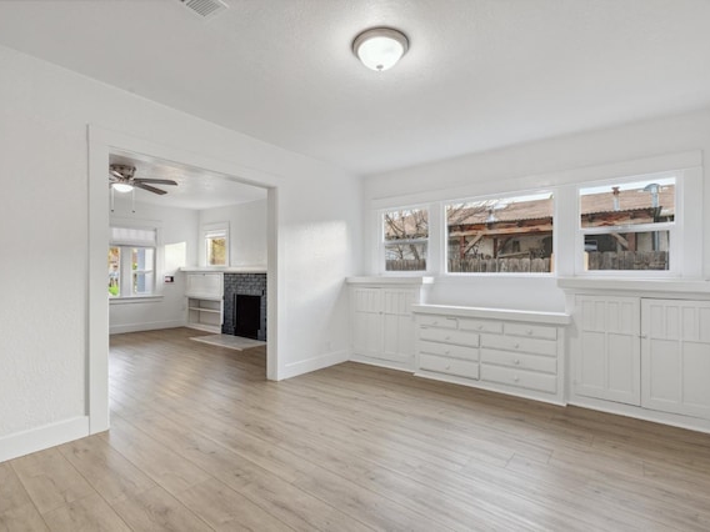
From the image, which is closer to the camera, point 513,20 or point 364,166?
point 513,20

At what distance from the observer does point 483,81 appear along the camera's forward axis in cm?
297

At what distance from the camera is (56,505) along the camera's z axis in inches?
80.5

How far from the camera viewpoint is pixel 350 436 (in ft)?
9.75

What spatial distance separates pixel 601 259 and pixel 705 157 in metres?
1.20

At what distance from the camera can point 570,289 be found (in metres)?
3.83

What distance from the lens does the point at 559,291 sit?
4239 mm

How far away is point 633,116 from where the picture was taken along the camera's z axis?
365 centimetres

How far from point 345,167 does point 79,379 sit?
3984mm

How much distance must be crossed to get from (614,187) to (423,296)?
2385 millimetres

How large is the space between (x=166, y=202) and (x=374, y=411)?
6763 millimetres

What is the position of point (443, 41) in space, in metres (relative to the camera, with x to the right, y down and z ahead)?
(0.56, -1.44, 2.44)

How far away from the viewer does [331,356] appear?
5.25 meters

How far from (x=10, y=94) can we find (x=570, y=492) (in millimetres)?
4401

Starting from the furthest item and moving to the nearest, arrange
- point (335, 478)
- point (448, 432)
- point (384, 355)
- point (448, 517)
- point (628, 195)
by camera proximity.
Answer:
point (384, 355) > point (628, 195) > point (448, 432) > point (335, 478) > point (448, 517)

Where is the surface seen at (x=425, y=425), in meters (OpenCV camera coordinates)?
(0.59, 1.34, 3.21)

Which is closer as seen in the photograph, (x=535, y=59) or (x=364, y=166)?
(x=535, y=59)

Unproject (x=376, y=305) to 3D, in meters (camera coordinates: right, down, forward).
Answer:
(0.30, 0.55, 5.31)

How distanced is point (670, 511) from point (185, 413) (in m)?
3.49

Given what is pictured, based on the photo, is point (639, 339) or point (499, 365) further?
point (499, 365)

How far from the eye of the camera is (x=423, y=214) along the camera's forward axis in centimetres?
540

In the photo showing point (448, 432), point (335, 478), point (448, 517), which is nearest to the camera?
point (448, 517)

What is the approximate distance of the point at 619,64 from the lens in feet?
8.98
